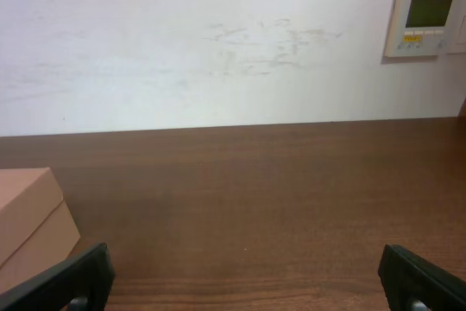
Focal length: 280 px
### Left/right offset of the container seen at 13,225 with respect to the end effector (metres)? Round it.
Just about 0.20 metres to the left.

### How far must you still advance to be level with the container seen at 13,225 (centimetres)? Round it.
About 12 centimetres along the axis.

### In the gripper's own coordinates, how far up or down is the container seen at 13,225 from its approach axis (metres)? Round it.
It's 0.08 metres down in the gripper's frame.

